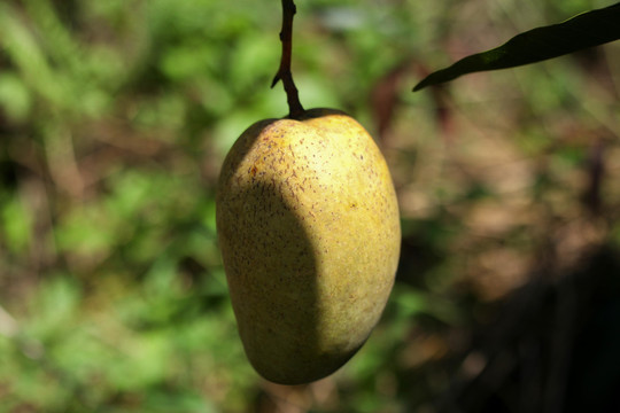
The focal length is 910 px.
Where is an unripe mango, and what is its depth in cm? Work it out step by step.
Pixel: (305, 242)
Endpoints: (303, 382), (312, 109)
Apparent size = √((312 - 303)² + (382 - 109)²) = 273 px
Physical size ≈ 11.3 cm
Distance = focal length × physical size / apparent size = 910 × 11.3 / 273 = 37.7 cm
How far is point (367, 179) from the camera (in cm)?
38.0
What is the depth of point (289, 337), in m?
0.380
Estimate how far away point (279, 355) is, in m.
0.385
